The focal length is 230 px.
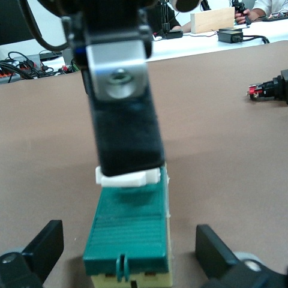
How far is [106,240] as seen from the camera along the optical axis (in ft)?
0.408

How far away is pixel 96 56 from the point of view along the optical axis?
102 mm

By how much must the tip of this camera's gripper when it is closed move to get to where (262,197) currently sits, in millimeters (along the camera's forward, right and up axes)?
(11, 99, 24)

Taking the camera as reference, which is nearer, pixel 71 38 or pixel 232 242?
pixel 71 38

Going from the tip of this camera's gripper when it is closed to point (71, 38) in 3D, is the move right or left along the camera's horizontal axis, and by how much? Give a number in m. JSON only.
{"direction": "left", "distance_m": 0.026}

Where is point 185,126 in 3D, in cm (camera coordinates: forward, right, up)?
(29.2, 5.2, 2.1)

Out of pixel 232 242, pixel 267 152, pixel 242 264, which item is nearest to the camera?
pixel 242 264

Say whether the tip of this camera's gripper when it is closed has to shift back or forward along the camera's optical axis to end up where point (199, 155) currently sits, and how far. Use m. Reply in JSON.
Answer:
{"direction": "forward", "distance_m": 0.070}

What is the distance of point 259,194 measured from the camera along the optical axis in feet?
0.583

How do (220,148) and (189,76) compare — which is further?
(189,76)

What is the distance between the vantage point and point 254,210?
165 millimetres

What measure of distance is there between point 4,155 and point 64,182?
12.4cm

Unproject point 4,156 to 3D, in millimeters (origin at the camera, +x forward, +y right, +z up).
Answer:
(293, -177, -16)

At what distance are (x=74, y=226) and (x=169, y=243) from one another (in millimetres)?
80

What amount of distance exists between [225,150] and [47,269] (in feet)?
0.606

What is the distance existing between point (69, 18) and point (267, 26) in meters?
1.181

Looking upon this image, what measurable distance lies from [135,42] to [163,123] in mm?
208

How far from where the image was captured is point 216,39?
91.7 centimetres

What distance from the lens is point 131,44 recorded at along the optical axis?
10.4cm

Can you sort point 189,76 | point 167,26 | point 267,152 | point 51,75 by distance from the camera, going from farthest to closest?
point 167,26 > point 51,75 > point 189,76 > point 267,152

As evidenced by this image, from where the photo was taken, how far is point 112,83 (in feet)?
0.338

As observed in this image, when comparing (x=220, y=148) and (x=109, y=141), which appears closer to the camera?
(x=109, y=141)

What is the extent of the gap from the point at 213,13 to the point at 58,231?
4.245ft

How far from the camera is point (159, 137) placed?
114 millimetres

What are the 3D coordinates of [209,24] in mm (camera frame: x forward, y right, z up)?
(1167, 331, 603)

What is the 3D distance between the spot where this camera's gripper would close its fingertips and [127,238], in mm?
43

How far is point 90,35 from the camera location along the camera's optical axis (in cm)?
10.3
